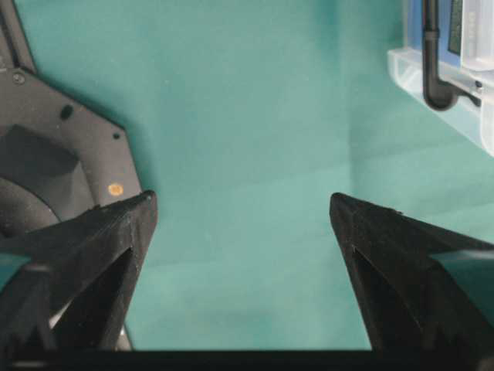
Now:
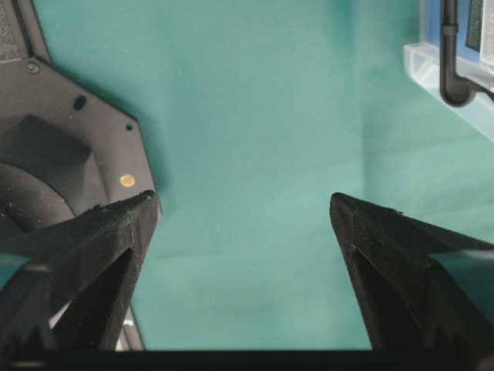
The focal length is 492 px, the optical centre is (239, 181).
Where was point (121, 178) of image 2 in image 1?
[109, 186]
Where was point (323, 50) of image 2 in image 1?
[309, 56]
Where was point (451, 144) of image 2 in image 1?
[437, 147]
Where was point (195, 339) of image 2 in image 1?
[187, 347]
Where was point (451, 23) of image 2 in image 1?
[432, 28]
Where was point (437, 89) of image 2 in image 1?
[421, 93]
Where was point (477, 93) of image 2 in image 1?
[459, 97]
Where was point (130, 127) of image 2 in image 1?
[118, 136]
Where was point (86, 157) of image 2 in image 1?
[73, 166]
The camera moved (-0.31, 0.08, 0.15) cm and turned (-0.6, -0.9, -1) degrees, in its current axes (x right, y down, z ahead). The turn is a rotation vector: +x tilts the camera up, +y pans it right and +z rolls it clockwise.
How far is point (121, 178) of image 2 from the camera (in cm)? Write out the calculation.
In image 1: (109, 186)
Lens distortion: small
Corrected for the turn = (109, 186) rotated by (0.6, 0.9, 1) degrees = (117, 179)
Disparity in x = 117 - 121 = -4 px, too small to triangulate
Estimated depth ≈ 40.5 cm
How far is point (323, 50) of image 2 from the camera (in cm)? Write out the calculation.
In image 1: (309, 56)
Lens distortion: small
Corrected for the turn = (309, 56) rotated by (0.6, 0.9, 1) degrees = (319, 52)
Disparity in x = 319 - 323 = -4 px, too small to triangulate
Estimated depth ≈ 38.0 cm
